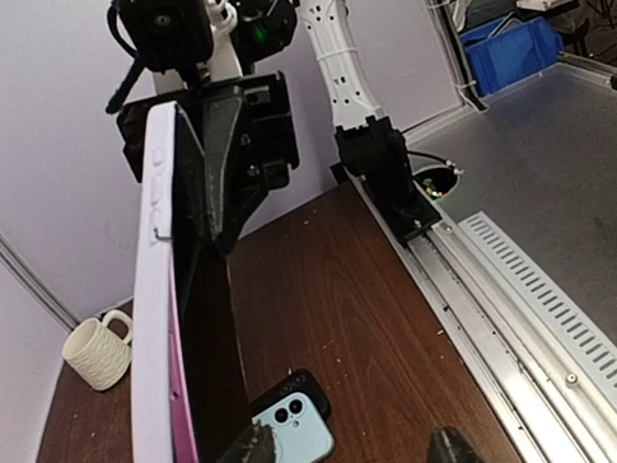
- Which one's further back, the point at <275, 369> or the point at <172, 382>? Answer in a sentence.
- I think the point at <275, 369>.
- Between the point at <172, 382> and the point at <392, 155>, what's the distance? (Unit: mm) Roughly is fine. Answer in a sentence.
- That's roughly 502mm.
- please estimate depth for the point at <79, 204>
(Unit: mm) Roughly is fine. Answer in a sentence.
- I'd estimate 793mm.
